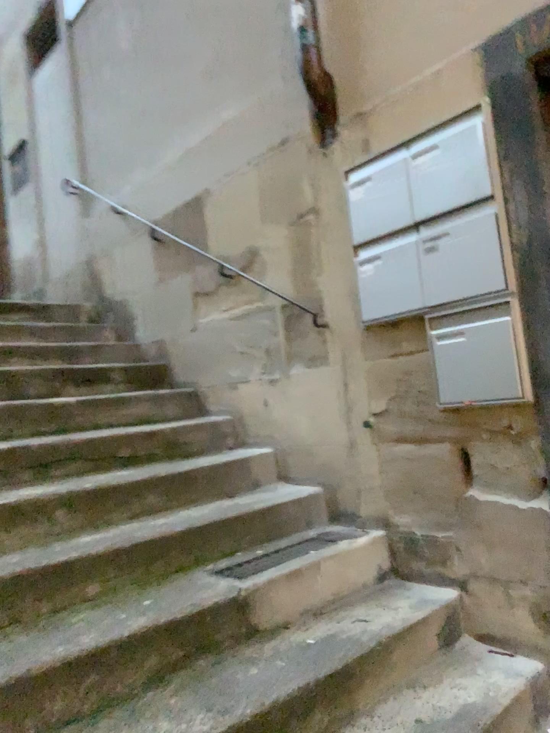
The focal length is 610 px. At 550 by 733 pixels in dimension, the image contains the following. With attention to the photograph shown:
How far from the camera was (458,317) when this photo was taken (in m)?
2.07

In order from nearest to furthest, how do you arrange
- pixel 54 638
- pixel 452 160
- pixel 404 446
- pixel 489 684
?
pixel 54 638, pixel 489 684, pixel 452 160, pixel 404 446

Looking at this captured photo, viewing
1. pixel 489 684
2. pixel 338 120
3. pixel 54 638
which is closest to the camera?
pixel 54 638

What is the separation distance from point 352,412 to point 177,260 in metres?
1.57

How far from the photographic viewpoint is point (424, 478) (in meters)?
2.23

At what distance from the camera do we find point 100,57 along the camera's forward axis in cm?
422

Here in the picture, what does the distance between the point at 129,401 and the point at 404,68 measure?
1.92m

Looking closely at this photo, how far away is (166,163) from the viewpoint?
365 centimetres

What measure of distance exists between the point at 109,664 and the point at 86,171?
3.69m

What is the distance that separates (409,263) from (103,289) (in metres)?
2.53

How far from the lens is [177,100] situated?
11.8 ft

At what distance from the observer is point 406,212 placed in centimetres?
221

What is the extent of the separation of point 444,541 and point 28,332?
263cm

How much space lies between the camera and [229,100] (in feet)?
10.4

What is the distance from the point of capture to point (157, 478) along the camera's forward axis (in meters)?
2.43

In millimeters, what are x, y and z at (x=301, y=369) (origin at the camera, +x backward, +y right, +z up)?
(-2721, 120, -48)

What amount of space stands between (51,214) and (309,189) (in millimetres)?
2642

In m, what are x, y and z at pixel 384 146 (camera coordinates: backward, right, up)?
(-2.30, 0.41, 0.80)

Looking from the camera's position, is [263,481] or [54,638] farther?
[263,481]

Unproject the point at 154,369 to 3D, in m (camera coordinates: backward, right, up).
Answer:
(-3.47, -0.68, -0.06)

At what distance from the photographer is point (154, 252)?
3705mm

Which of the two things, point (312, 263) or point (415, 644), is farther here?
point (312, 263)

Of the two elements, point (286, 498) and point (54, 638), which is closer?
point (54, 638)
